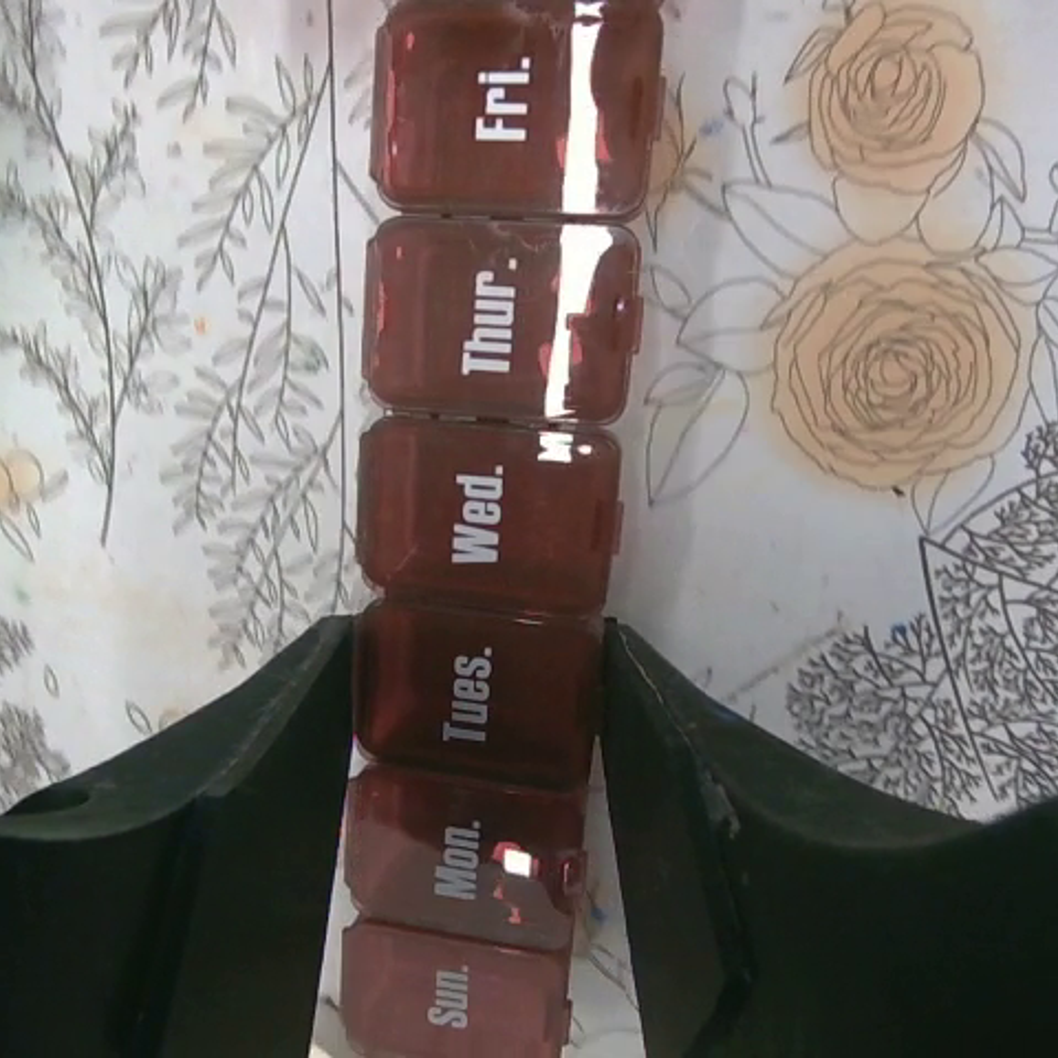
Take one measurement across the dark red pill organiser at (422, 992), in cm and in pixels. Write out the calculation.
Real size ≈ 3.8 cm
Edge pixels: (342, 988), (567, 988)
Size in the image = 567 - 342 = 225 px
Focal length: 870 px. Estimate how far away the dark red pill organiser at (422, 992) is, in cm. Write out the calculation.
Depth = focal length * real size / size in the image = 870 * 3.8 / 225 = 14.7 cm
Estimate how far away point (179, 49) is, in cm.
14.4
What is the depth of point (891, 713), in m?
0.15
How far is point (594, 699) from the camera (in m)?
0.13
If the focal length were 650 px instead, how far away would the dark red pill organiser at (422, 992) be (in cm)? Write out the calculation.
Depth = focal length * real size / size in the image = 650 * 3.8 / 225 = 11.0 cm
